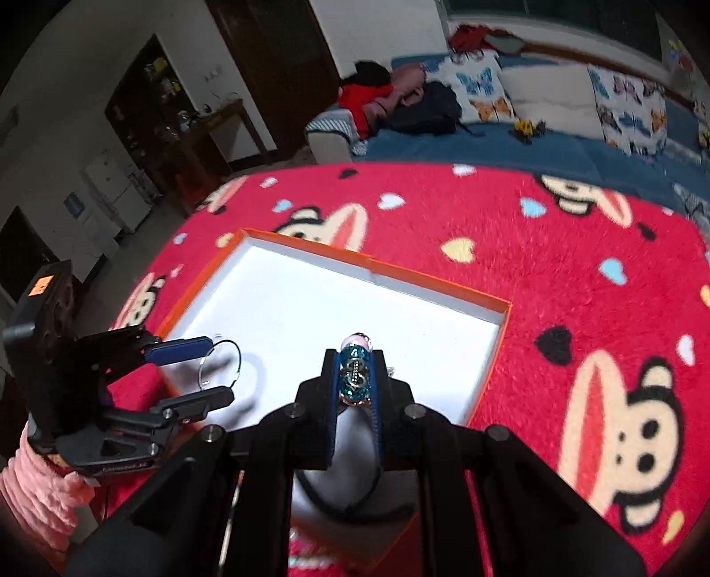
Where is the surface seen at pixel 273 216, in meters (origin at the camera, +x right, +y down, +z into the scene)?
(-0.118, -0.105, 0.368)

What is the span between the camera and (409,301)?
216 millimetres

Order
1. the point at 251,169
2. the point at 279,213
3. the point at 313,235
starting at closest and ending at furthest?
the point at 313,235, the point at 279,213, the point at 251,169

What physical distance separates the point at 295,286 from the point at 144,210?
4595 millimetres

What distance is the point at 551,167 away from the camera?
0.76 meters

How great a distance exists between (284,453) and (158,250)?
300.1cm

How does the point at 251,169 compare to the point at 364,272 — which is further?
the point at 251,169

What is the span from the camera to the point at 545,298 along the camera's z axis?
18.1 centimetres

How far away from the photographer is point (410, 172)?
33.8 cm

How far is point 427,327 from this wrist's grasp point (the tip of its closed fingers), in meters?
0.09

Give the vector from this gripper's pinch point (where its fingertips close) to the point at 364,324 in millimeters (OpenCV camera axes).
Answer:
(6, -9, 86)

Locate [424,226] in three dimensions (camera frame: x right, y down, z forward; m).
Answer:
(0.070, -0.064, 0.265)

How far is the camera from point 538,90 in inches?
34.81

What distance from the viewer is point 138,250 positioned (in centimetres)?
254.2

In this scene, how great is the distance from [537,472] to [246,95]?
8.878 feet

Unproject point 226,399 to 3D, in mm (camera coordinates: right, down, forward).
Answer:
(-87, 74, 158)

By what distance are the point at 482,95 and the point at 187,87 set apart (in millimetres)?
2740

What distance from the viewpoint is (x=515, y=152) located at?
2.816 feet

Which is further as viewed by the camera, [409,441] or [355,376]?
[355,376]

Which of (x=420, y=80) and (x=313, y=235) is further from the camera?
(x=420, y=80)

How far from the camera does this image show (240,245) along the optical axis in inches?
12.29

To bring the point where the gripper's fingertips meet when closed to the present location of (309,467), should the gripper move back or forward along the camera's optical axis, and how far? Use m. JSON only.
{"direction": "back", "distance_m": 0.063}

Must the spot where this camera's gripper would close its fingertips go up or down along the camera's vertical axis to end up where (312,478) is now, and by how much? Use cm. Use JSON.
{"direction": "down", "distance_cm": 9.2}

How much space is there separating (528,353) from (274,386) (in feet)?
0.65

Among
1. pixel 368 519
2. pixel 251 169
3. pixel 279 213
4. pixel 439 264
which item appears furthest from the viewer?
pixel 251 169

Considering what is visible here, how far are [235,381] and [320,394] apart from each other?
16.8 centimetres

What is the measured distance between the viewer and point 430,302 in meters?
0.21
